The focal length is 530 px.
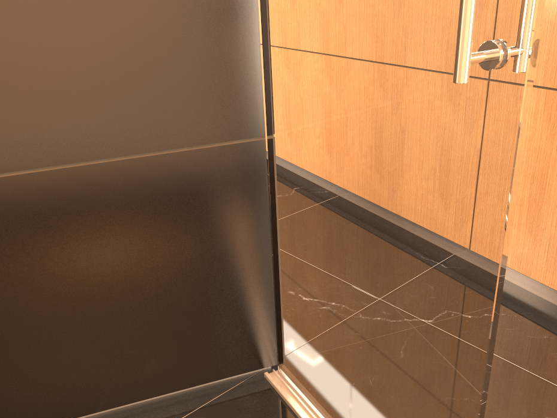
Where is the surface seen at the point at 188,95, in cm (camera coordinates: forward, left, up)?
(152, 26, 33)

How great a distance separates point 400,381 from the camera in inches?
52.1

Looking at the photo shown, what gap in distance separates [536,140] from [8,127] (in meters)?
1.95

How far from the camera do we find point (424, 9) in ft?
3.20

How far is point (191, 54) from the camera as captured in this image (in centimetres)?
148

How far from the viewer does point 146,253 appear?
1.65 m

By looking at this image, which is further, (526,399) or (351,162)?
(526,399)

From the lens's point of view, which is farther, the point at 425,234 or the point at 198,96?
the point at 198,96

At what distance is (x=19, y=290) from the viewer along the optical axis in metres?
1.56

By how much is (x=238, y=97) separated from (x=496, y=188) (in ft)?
2.83

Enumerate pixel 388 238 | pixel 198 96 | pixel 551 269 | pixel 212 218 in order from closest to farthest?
pixel 388 238 → pixel 198 96 → pixel 212 218 → pixel 551 269

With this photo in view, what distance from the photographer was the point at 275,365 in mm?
2074

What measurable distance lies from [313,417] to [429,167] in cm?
110

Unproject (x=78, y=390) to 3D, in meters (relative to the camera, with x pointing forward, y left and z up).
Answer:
(1.75, 0.66, -0.60)

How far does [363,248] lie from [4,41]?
1032 millimetres

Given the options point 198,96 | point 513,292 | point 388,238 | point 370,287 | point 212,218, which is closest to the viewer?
point 388,238

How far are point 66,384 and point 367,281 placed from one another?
42.0 inches

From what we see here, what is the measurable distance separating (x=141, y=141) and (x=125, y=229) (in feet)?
0.90

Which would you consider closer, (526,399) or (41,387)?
(41,387)

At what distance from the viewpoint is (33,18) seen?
132 cm

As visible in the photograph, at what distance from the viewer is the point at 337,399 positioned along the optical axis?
64.4 inches

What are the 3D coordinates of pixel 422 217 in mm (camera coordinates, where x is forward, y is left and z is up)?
(1111, -298, -17)

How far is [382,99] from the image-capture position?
1.13 m
